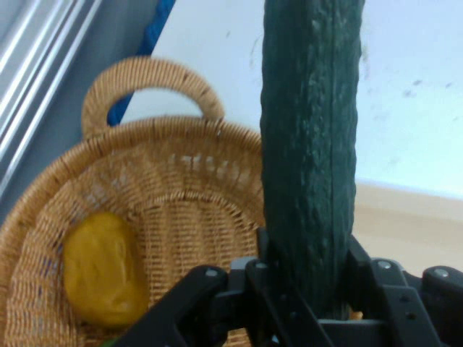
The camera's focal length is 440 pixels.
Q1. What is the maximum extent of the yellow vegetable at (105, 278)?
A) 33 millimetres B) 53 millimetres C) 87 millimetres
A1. C)

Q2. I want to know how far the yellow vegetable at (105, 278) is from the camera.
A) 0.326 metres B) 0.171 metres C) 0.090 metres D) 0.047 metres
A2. A)

